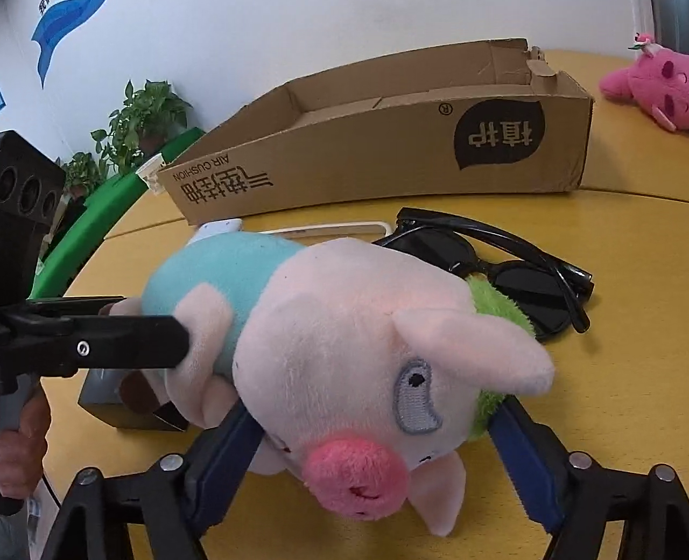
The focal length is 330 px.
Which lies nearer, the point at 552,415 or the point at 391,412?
the point at 391,412

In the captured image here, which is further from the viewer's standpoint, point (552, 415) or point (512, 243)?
point (512, 243)

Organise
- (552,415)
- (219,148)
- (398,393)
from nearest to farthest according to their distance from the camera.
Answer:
(398,393) < (552,415) < (219,148)

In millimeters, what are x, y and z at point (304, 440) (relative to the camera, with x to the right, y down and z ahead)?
(-13, 48, 92)

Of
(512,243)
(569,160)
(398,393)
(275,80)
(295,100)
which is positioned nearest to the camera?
(398,393)

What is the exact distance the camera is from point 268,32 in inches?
34.44

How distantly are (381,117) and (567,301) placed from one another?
0.188 meters

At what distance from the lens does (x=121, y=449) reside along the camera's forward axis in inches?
7.94

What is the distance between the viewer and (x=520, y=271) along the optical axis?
188 millimetres

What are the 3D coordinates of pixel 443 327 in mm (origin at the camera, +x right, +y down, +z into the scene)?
(25, 12, 82)

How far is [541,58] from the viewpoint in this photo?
0.299 meters

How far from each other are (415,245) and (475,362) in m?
0.160

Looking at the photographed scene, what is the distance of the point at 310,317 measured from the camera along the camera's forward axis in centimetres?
9.3

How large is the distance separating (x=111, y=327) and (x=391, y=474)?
0.110 metres

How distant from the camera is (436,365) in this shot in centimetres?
8.3

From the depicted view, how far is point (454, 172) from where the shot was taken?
253 mm

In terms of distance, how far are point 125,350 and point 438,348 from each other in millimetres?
110

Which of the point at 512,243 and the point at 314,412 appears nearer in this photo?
the point at 314,412

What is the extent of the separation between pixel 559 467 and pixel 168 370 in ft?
0.453

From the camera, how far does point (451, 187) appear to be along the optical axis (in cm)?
26.4

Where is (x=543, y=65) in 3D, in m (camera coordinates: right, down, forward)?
(0.214, -0.248, 0.263)

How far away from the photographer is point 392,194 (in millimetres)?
290

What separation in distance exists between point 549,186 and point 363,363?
9.21 inches
